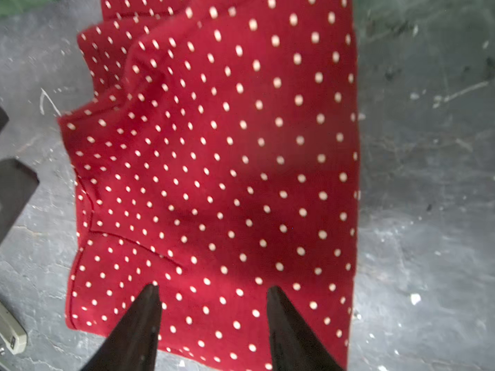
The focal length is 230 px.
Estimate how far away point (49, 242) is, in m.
0.257
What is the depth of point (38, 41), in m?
0.242
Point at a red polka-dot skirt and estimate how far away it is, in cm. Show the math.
Location: (211, 142)
Edges: (71, 161), (358, 161)
Size in the image = 358 − 71 = 287 px
True size ≈ 17.1 cm
Distance from the camera = focal length × true size ÷ size in the image = 230 × 17.1 ÷ 287 = 13.7 cm
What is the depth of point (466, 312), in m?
0.126
